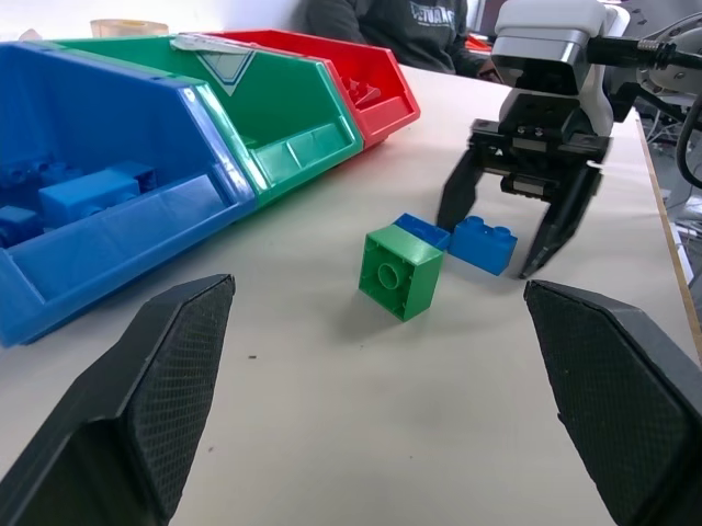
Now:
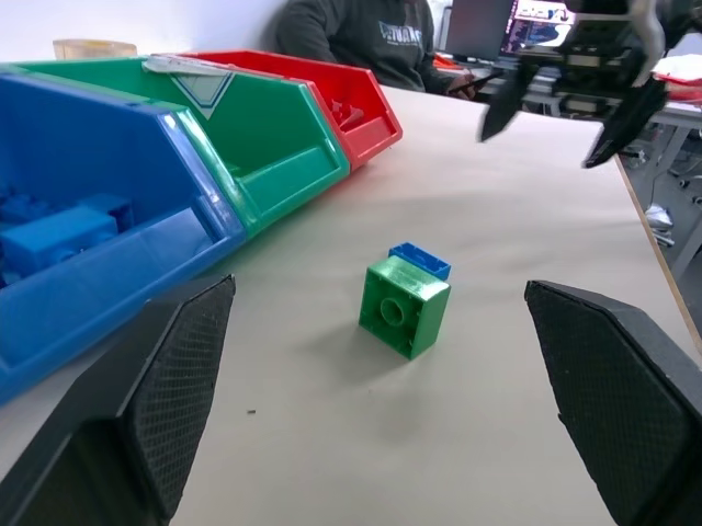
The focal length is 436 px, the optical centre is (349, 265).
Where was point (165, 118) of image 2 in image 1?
[185, 92]
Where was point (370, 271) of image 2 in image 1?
[369, 237]
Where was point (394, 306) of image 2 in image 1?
[390, 270]
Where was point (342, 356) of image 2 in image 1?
[341, 315]
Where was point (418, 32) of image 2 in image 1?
[450, 12]
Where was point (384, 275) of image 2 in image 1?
[381, 241]
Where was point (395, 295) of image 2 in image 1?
[391, 260]
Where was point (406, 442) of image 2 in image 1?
[390, 390]
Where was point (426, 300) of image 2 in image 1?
[417, 265]
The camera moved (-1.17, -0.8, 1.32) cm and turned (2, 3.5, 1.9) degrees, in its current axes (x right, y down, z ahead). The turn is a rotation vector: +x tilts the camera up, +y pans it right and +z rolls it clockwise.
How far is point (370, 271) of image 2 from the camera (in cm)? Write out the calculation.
In image 1: (369, 237)
Lens distortion: small
Corrected for the turn = (369, 237) rotated by (-2, -3.5, -1.9) degrees = (342, 252)
Disparity in x = 342 - 370 = -28 px
Pixels from centre = 342 - 349 = -7 px
Depth = (focal length * move right - pixels from centre * move ahead) / disparity = (436 * (-1.17) - (-7) * 1.32) / (-28) = (-510.12 - (-9.24)) / (-28) = -500.88 / (-28) = 17.9 cm
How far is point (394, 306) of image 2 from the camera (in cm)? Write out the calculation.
In image 1: (390, 270)
Lens distortion: small
Corrected for the turn = (390, 270) rotated by (-2, -3.5, -1.9) degrees = (364, 284)
Disparity in x = 364 - 394 = -30 px
Pixels from centre = 364 - 349 = 15 px
Depth = (focal length * move right - pixels from centre * move ahead) / disparity = (436 * (-1.17) - 15 * 1.32) / (-30) = (-510.12 - 19.8) / (-30) = -529.92 / (-30) = 17.7 cm
